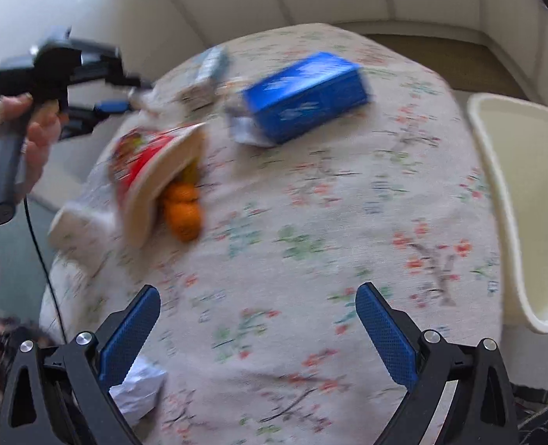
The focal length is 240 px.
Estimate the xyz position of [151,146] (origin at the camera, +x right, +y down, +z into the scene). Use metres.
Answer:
(-0.108, -0.067, 0.186)

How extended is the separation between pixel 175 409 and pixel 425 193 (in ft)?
0.80

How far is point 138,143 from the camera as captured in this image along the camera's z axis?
19.7 cm

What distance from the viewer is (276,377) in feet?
0.42

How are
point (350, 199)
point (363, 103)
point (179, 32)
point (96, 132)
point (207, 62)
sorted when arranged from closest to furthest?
point (350, 199)
point (363, 103)
point (207, 62)
point (96, 132)
point (179, 32)

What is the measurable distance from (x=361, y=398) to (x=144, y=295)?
0.425 feet

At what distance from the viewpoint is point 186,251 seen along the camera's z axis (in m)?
0.20

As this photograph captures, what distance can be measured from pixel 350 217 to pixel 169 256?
0.15 metres

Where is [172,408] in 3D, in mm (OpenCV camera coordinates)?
(-76, 147, 133)

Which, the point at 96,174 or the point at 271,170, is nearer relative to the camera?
the point at 271,170

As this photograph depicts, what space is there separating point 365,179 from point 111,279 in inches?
10.55

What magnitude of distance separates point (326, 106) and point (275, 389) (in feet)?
0.73

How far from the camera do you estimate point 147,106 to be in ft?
0.70

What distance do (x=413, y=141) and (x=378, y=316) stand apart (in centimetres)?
14.4

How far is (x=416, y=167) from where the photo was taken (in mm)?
152

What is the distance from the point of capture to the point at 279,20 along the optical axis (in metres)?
0.69

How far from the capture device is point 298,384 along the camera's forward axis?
0.12 m

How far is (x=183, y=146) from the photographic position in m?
0.20

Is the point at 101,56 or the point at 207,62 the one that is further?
the point at 207,62

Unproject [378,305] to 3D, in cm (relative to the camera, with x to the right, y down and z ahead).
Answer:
(4.3, 3.4, 8.8)

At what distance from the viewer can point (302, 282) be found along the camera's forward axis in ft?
0.49

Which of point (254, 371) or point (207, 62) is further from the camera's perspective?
point (207, 62)

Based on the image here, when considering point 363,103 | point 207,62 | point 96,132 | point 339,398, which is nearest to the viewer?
point 339,398
